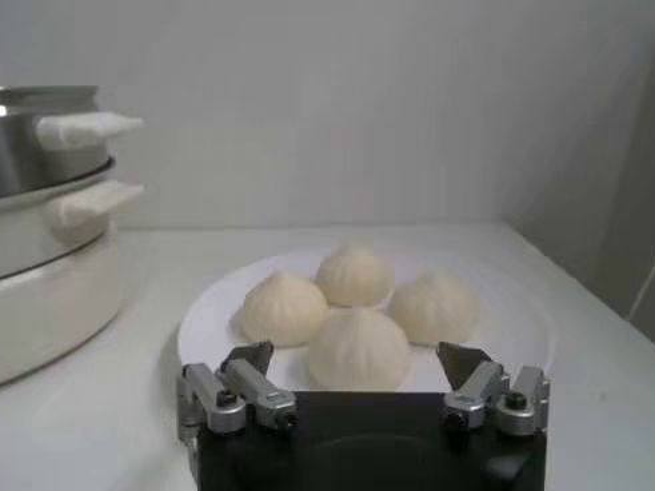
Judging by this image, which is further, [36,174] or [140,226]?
[140,226]

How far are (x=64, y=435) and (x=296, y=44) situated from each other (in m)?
0.509

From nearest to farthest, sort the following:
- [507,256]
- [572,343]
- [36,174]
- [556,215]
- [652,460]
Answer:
[652,460], [36,174], [572,343], [507,256], [556,215]

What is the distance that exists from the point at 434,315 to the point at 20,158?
0.333 m

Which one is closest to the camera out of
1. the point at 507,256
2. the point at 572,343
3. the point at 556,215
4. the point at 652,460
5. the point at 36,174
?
the point at 652,460

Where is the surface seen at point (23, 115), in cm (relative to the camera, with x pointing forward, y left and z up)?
(31.1, 21.5, 9.2)

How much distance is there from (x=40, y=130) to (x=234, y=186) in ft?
1.136

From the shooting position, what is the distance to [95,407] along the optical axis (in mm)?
331

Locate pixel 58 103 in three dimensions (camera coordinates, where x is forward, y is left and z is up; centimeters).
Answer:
(33.3, 20.4, 10.8)

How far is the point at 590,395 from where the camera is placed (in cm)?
33.1

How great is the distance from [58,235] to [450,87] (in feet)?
1.668

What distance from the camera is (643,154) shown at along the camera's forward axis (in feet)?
2.083

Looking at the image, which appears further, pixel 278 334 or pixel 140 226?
pixel 140 226

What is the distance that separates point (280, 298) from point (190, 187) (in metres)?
0.358

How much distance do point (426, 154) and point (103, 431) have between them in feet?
1.707

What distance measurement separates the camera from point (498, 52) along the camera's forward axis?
0.586 m

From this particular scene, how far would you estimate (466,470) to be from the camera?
12.7 centimetres

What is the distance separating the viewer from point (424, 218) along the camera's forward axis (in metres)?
0.677

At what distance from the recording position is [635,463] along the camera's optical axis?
0.889 ft

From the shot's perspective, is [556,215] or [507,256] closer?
[507,256]

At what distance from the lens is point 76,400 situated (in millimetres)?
337

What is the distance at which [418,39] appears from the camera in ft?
1.908

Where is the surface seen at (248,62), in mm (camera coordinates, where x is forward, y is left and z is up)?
(597, 107, 250)
